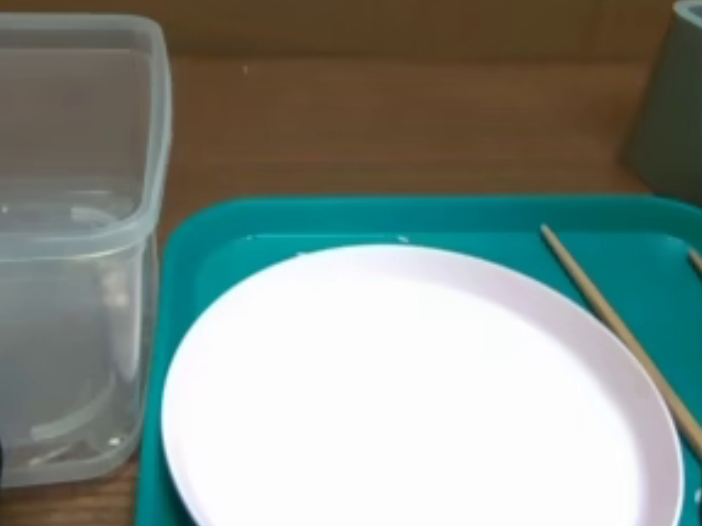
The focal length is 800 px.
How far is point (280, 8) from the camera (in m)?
0.601
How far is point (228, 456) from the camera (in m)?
0.280
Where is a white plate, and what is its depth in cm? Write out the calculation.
Position in the image: (426, 463)
Edge pixels: (162, 430), (673, 430)
Size in pixels = 673 - 162 = 511 px
Actual size: about 18.4 cm
Distance from the camera = focal length * actual size / size in pixels = 800 * 18.4 / 511 = 28.8 cm
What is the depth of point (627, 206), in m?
0.437
